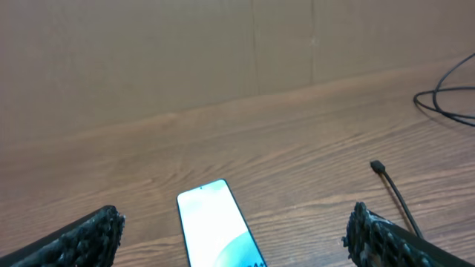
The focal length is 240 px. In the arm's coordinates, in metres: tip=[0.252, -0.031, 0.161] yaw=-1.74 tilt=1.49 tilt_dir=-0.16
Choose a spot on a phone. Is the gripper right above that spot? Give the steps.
Phone: at (220, 242)
Going straight down, the gripper lands: below the image
Error right in the image ≈ -0.041 m
Error up in the image ≈ 0.107 m
Image right, in the arm's axes = (cos(yaw), sin(yaw)) = (cos(-1.74), sin(-1.74)) = (-0.168, -0.986)
Image up, in the arm's axes = (-sin(yaw), cos(yaw)) = (0.986, -0.168)
Move = error right × image right + error up × image up = -0.041 × (-0.168, -0.986) + 0.107 × (0.986, -0.168) = (0.112, 0.022) m
New position = tip + move = (0.252, -0.031) + (0.112, 0.022) = (0.364, -0.009) m
Length of the move = √(0.112² + 0.022²) = 0.114 m
Lined up (within 0.02 m)? 0.114 ≥ 0.02, so no
